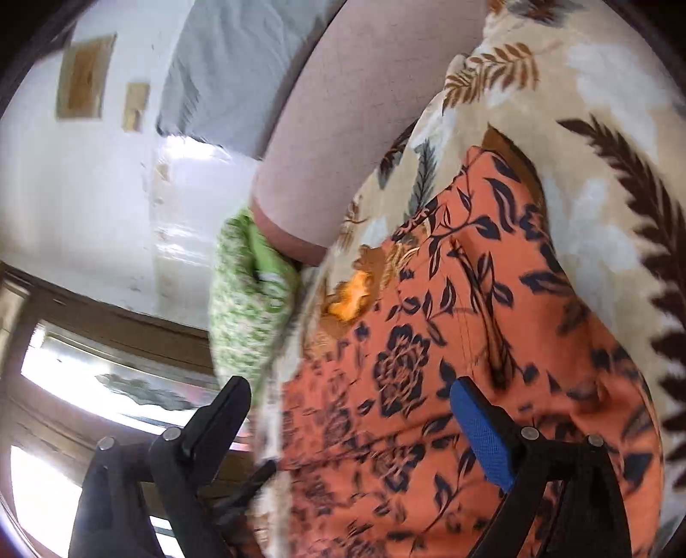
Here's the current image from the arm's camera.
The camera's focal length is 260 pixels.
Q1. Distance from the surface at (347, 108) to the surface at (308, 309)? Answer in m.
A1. 0.407 m

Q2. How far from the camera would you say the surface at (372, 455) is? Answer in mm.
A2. 222 mm

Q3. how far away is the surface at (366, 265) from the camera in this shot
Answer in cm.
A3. 34.4 cm

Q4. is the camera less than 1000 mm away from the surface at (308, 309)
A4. yes

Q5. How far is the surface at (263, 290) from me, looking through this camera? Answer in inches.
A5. 22.4 in

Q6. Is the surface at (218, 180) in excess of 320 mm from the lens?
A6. yes

